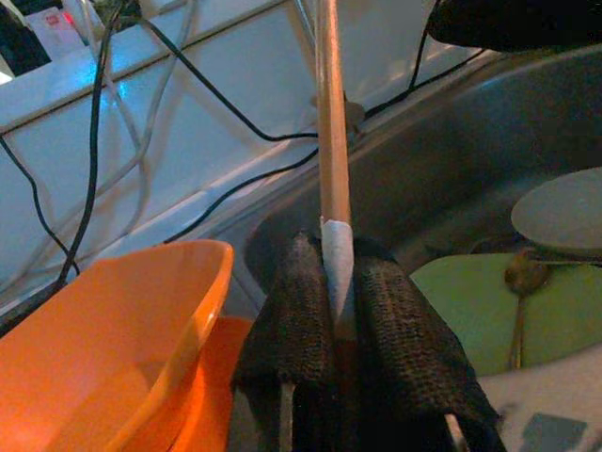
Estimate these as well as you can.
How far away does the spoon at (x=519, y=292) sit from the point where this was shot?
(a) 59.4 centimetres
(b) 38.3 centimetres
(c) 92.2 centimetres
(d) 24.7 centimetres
b
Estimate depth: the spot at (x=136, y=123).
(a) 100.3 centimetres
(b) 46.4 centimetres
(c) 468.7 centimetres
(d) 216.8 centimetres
b
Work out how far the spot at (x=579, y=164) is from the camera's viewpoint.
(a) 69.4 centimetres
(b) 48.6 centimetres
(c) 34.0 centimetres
b
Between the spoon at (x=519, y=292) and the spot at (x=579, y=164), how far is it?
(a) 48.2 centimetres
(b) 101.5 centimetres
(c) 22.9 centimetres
c
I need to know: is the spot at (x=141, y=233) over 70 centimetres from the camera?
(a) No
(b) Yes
a
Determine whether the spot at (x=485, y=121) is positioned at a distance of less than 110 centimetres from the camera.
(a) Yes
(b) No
a
